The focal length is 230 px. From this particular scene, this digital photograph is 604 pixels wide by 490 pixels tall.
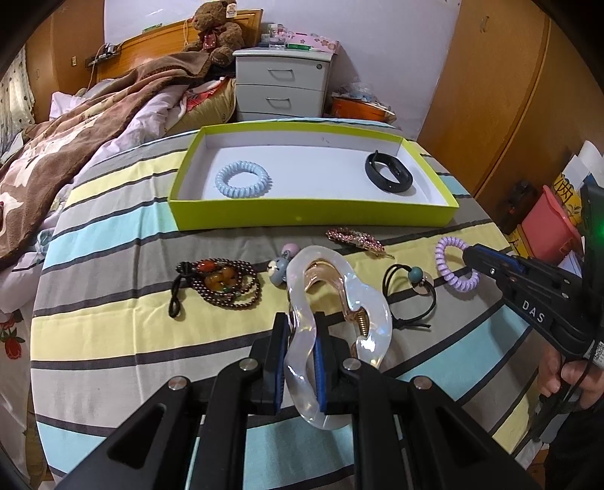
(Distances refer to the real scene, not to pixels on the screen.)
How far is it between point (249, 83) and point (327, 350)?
1054mm

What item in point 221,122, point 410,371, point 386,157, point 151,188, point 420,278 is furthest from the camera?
point 221,122

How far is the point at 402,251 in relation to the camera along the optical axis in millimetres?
196

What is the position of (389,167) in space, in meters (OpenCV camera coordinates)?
(0.117, -0.119, 0.268)

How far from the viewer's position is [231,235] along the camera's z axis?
0.608 ft

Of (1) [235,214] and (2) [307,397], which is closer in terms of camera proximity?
(2) [307,397]

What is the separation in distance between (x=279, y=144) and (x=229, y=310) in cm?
22.2

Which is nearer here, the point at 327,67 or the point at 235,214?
the point at 235,214

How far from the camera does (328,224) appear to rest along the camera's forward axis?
0.655 feet

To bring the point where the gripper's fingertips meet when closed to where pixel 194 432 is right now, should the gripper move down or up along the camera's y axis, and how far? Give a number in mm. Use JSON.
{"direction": "down", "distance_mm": 21}

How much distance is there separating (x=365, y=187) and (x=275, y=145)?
0.128 m

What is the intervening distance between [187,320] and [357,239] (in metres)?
0.145

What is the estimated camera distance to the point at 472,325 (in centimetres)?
15.9

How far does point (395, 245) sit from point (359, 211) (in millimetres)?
47

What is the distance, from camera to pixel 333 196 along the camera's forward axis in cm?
22.3

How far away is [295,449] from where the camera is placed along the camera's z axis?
0.102 m

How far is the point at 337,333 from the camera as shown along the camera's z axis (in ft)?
0.488

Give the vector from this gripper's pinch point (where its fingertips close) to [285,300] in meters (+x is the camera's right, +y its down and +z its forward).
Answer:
(-0.009, -0.006, 0.028)

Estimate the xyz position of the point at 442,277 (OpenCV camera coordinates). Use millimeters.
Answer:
(133, 17, 185)

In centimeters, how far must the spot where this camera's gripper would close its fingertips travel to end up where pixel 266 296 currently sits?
3.7

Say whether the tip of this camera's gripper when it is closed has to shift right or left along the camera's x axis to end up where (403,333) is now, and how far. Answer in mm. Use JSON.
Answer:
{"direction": "right", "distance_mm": 77}

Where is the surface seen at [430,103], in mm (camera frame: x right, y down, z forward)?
(800, -948, 1008)

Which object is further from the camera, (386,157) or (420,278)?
(386,157)

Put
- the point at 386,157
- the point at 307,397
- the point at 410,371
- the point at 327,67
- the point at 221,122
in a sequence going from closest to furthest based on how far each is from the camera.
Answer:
the point at 307,397, the point at 410,371, the point at 386,157, the point at 327,67, the point at 221,122

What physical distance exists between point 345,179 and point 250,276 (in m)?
0.155

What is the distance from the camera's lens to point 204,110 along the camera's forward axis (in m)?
0.692

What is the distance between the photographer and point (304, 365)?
0.084 meters
